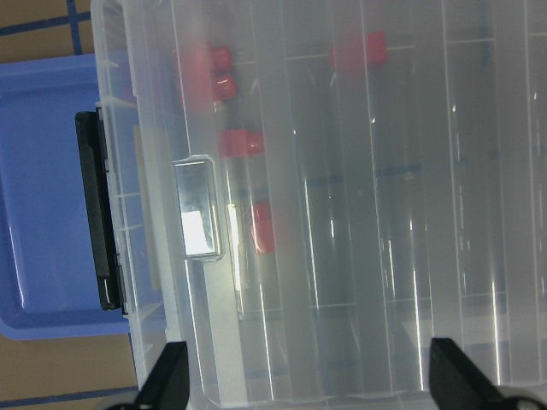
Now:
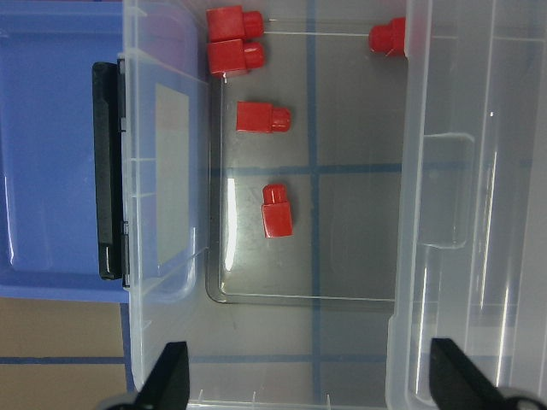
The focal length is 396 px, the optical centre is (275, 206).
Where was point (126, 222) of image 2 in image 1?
[118, 254]
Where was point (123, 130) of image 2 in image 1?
[107, 170]
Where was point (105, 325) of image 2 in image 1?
[116, 357]
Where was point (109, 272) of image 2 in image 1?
[110, 303]
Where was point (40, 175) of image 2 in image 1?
[41, 221]
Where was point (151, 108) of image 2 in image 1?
[131, 147]
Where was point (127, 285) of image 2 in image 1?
[126, 313]
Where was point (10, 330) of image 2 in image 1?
[28, 371]
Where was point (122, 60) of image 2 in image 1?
[100, 108]
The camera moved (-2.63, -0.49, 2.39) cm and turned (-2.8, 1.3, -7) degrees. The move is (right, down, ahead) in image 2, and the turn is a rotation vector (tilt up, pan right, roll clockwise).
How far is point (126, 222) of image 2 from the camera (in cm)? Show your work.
Match in image 1: (118, 254)
Lens distortion: small
With the camera's turn undone = (118, 254) rotated by (2.8, -1.3, 7) degrees = (105, 215)
Shift in x = 105 − 126 = -21 px
Pixels from centre = 105 − 275 = -170 px
Depth = (focal length × move right − pixels from centre × move ahead) / shift = (396 × (-2.63) − (-170) × 2.39) / (-21) = (-1041.48 − (-406.3)) / (-21) = -635.18 / (-21) = 30.2 cm
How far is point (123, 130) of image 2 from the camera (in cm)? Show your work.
Match in image 1: (107, 170)
Lens distortion: small
With the camera's turn undone = (107, 170) rotated by (2.8, -1.3, 7) degrees = (102, 129)
Shift in x = 102 − 123 = -21 px
Pixels from centre = 102 − 275 = -173 px
Depth = (focal length × move right − pixels from centre × move ahead) / shift = (396 × (-2.63) − (-173) × 2.39) / (-21) = (-1041.48 − (-413.47)) / (-21) = -628.01 / (-21) = 29.9 cm
